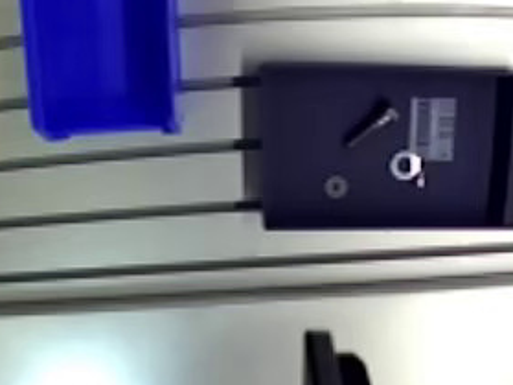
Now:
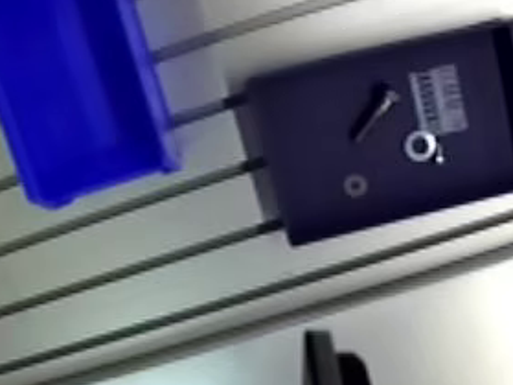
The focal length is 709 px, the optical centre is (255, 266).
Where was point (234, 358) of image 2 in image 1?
[182, 320]
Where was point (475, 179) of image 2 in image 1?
[446, 208]
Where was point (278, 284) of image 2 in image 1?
[240, 261]
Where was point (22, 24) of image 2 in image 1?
out of view
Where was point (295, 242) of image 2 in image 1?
[268, 226]
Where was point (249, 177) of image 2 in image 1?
[239, 155]
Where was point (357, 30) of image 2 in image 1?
[375, 45]
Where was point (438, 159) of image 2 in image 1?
[418, 181]
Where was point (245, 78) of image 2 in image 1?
[259, 63]
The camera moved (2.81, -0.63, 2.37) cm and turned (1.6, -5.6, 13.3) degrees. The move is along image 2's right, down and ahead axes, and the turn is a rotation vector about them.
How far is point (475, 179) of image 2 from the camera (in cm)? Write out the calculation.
Match in image 1: (446, 208)
Lens distortion: too large to triangulate
Depth by eye ~ 52.2 cm
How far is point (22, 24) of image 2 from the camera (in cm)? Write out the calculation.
Match in image 1: out of view, so can't triangulate
Depth by eye ~ 47.5 cm
